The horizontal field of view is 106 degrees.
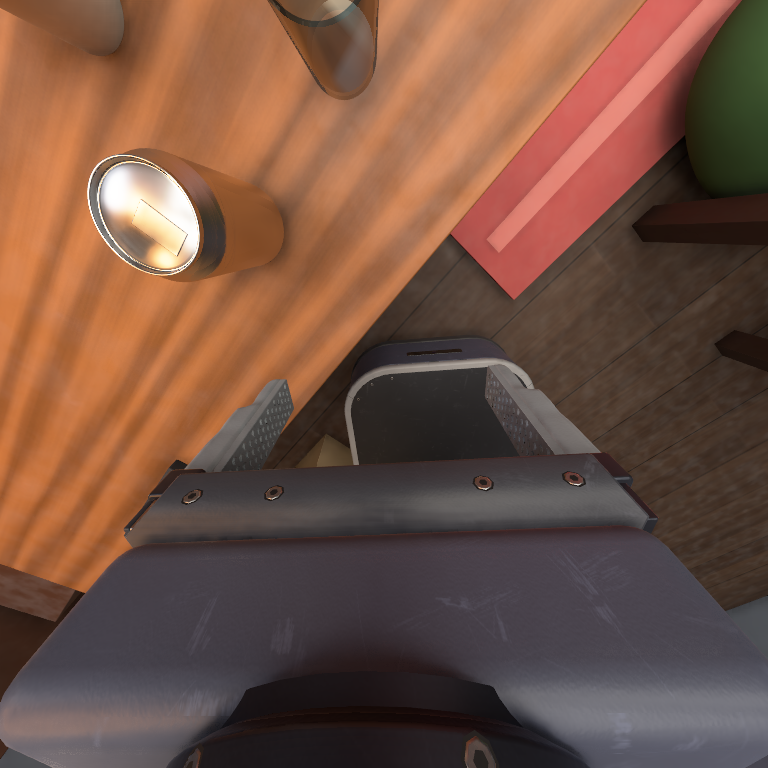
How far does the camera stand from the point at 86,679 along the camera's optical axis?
1.63 inches

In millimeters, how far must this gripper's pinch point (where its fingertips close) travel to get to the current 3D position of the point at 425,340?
672

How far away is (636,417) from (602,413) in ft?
0.42

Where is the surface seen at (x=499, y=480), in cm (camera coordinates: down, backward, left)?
(2.3, -6.8, -2.7)

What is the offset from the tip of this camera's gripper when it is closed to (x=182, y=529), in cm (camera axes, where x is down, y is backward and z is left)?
(3.0, 10.0, 4.6)

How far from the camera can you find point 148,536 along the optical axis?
0.06m

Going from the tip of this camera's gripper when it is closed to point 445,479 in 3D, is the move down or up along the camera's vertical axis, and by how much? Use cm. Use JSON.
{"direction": "down", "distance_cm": 2.1}

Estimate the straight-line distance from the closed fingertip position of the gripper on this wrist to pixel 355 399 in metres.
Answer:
0.55

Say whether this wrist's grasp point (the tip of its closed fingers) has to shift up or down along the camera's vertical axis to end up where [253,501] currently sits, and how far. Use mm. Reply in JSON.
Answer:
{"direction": "down", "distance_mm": 26}

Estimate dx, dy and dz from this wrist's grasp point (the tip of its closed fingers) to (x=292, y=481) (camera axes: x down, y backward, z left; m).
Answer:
(0.023, 0.090, 0.025)

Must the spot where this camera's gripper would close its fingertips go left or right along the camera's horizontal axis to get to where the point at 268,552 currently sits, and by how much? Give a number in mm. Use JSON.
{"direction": "left", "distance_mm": 24}

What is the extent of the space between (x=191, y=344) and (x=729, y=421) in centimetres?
162.1

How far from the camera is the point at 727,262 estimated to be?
79.2 centimetres

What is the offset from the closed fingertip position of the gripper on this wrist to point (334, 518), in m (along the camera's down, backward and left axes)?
(0.027, 0.101, 0.012)

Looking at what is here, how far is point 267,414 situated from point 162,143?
0.857ft

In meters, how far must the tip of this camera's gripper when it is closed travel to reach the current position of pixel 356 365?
0.69

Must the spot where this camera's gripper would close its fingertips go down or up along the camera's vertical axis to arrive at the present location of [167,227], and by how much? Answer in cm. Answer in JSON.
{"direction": "up", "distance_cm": 8.2}

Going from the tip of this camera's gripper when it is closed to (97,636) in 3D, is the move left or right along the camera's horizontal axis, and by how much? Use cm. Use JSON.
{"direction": "left", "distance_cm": 4.7}

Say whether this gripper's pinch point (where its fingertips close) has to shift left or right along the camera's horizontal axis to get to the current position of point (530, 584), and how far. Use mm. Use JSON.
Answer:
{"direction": "right", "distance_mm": 23}

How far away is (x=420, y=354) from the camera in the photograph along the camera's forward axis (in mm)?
729
